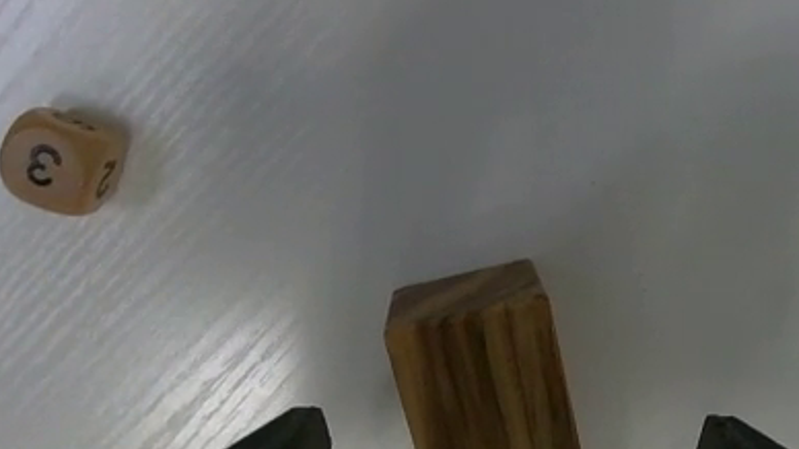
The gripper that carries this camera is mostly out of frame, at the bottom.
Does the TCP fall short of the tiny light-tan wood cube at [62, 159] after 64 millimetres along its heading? No.
